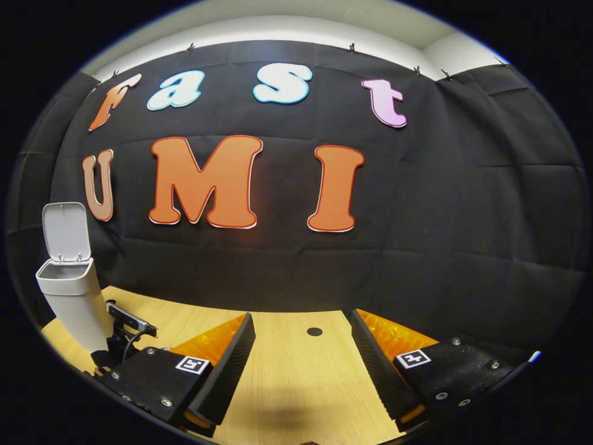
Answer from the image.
Operator: Is point <247, 139> at less than 1000 millimeters from the camera?
Robot: Yes
Operator: Distance of point <233, 201> relative to point <223, 201>?
Robot: 28 millimeters
Operator: Where along the depth axis is point <412, 135>, counting from the camera?
Robot: 642 millimeters
Operator: Can you tell how far point <149, 246> is from the camera?
Robot: 554 millimeters
Operator: farther from camera: point <353, 219> or point <223, 201>?
Robot: Point <353, 219>
Operator: So how far away from us is point <233, 201> in this picture?
Robot: 563 millimeters
Operator: Tell me the distance from the viewpoint to point <239, 235>.
Robot: 596 millimeters
